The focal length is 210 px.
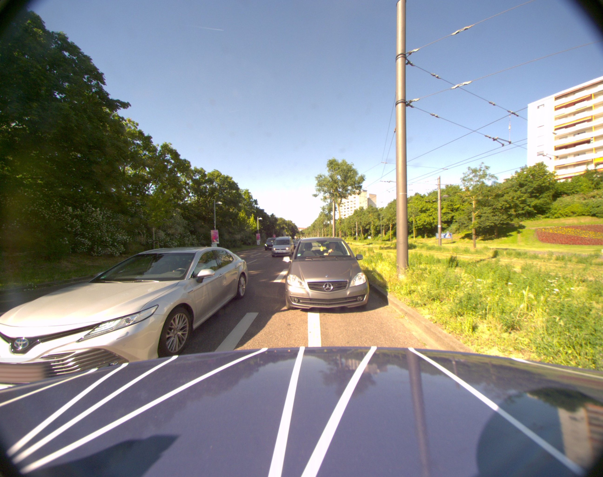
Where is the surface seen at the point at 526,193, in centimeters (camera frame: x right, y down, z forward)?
(3786, -801, 3578)

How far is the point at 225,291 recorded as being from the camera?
4591 millimetres

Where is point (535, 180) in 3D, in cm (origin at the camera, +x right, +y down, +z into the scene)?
(3883, -1003, 3538)

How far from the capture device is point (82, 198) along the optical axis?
15664 millimetres

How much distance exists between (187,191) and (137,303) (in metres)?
28.5

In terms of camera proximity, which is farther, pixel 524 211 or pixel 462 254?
pixel 524 211

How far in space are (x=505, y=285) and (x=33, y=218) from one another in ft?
70.9

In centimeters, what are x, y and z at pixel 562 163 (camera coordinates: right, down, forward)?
(7118, -2113, 5793)

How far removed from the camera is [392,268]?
8.88 metres

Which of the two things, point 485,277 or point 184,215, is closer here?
point 485,277

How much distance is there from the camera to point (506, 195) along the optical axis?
31.6m

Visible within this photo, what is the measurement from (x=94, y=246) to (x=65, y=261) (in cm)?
229

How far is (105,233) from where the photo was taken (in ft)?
49.9

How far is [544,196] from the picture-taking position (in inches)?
1373

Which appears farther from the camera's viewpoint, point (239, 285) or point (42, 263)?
point (42, 263)

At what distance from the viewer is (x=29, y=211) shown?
11798 millimetres

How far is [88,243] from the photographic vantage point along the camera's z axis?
13.9 metres

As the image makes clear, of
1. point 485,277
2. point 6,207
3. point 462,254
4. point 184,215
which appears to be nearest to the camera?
point 485,277

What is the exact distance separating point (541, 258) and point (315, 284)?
15789 mm

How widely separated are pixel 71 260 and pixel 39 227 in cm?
232

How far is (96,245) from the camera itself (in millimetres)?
14225

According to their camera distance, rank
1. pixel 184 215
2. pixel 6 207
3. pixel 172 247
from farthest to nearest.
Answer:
pixel 184 215 > pixel 172 247 > pixel 6 207

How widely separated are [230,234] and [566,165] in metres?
91.0
